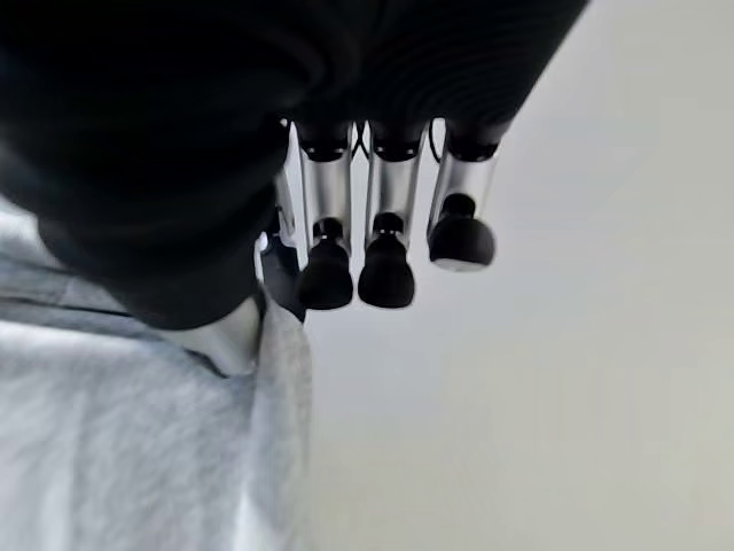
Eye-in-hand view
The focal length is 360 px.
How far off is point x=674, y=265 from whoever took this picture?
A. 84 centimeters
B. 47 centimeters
B
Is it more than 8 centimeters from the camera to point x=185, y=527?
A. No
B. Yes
B
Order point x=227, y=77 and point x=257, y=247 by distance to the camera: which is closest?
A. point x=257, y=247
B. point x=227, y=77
B
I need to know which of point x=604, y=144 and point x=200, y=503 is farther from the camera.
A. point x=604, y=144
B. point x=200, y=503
A
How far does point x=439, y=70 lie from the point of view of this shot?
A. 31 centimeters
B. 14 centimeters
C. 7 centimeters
C
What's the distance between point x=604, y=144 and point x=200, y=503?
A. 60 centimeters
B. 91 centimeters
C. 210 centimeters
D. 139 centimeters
A
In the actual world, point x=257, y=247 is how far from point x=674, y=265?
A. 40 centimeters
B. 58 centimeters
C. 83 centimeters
B
